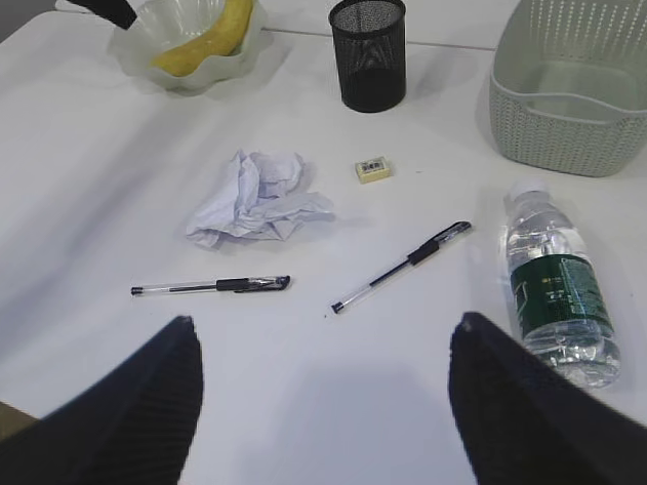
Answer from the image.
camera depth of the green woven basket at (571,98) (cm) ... 41
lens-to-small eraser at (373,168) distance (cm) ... 52
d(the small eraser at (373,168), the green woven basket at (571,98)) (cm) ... 19
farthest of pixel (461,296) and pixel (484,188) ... pixel (484,188)
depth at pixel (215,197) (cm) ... 48
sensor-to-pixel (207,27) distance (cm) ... 76
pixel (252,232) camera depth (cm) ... 48
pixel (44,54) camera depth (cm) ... 81
